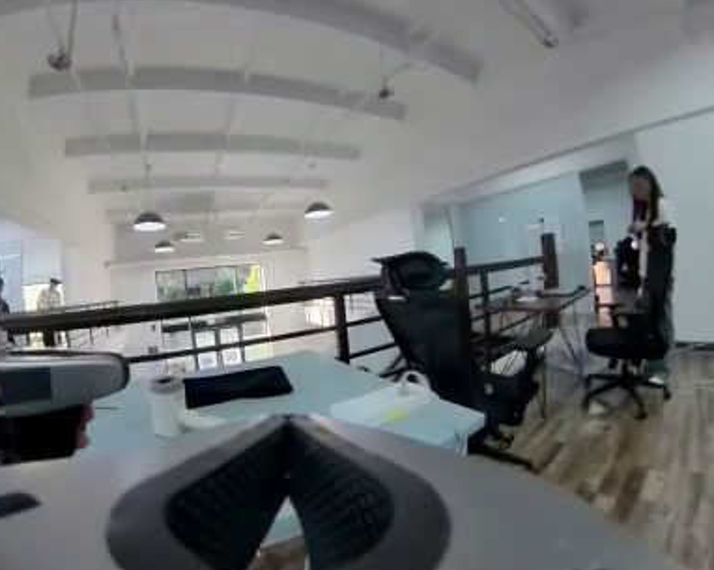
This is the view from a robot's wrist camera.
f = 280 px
(1) Find out if the surface at 30,253 is farther than 1.9m from the camera
(Y/N)
Solution: Y
(2) Tell me the distance from the viewpoint to the surface at 414,200.
Solution: 4.89m
(3) Tell me how far into the scene the surface at 159,27 sits, measured from the camera.
Solution: 1.74m
(4) Estimate depth: the surface at 382,126.
Solution: 4.80m
(5) Tell me the distance between the camera and the surface at 501,187.
Solution: 4.97m
(6) I need the actual distance from the surface at 501,187 to the surface at 501,236, not the on-screen one.
Solution: 0.90m
(7) Please tell me the depth of the surface at 529,240 as seen from the camera.
Solution: 4.82m
